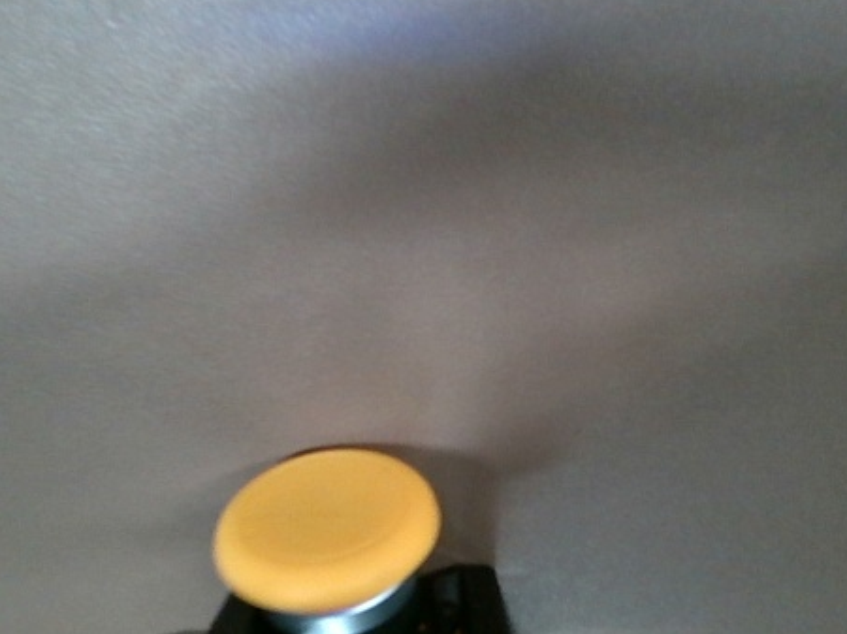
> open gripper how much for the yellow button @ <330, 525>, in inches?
1.5
